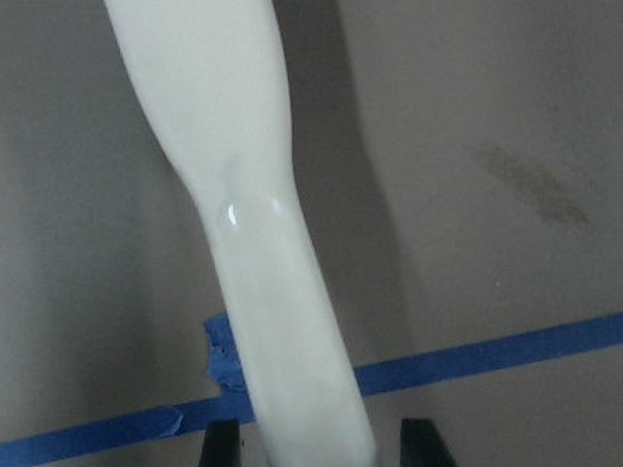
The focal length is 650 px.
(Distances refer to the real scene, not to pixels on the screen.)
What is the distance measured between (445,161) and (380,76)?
33mm

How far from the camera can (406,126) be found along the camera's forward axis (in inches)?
8.09

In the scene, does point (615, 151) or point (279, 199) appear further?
point (615, 151)

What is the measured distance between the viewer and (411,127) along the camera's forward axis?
0.674 feet

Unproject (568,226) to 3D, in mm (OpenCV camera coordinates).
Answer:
(79, -2, 208)

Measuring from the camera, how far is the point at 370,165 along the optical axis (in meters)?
0.206

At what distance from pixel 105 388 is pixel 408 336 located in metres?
0.099

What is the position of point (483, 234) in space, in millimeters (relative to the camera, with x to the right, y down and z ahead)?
(53, 0, 208)

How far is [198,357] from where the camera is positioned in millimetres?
210

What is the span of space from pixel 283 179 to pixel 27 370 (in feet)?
0.392

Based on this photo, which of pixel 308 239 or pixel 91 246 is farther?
pixel 91 246

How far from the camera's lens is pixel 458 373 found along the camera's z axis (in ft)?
0.693

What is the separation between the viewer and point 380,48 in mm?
203

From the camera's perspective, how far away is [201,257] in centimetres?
20.7

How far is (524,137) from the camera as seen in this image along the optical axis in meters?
0.206

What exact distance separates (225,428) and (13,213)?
10.7cm

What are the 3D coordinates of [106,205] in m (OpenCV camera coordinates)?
(-0.065, -0.009, 0.206)

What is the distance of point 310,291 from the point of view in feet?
0.474

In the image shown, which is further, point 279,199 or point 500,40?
point 500,40

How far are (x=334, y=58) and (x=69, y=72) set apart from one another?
3.28 inches

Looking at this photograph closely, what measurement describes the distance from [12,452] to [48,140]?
0.104 meters
